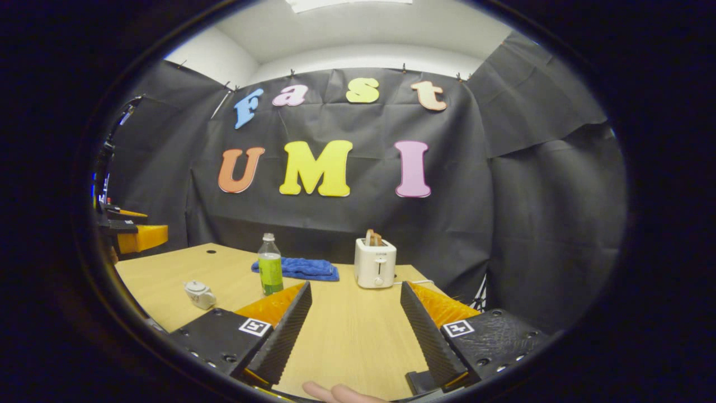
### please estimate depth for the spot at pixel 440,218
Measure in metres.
0.77 metres.

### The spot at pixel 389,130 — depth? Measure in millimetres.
845 millimetres.

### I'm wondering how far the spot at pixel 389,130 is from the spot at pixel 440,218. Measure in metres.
0.56 metres.

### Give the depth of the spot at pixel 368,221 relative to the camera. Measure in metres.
0.79 metres.

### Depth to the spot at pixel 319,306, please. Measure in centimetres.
41 centimetres.

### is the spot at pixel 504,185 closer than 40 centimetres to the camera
No.

